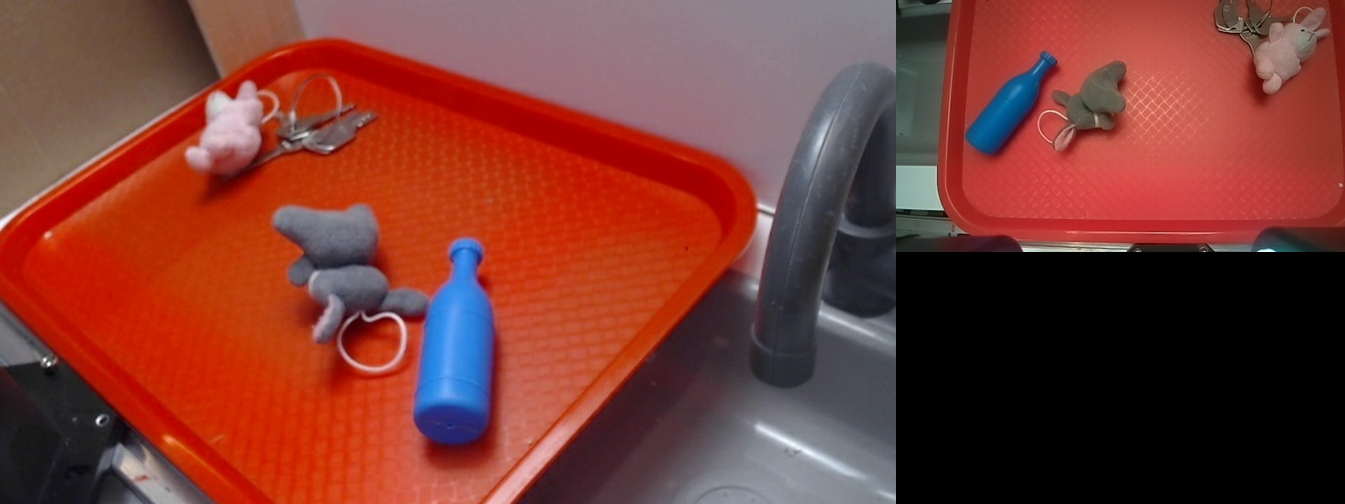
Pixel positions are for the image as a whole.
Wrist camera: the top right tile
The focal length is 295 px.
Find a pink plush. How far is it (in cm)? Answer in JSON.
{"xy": [1285, 49], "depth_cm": 25.8}
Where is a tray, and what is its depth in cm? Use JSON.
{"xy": [1214, 163], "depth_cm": 29.0}
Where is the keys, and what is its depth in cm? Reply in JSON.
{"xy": [1229, 16], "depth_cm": 29.8}
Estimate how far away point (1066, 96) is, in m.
0.292
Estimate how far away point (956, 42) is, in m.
0.300
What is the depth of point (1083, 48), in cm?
30.6
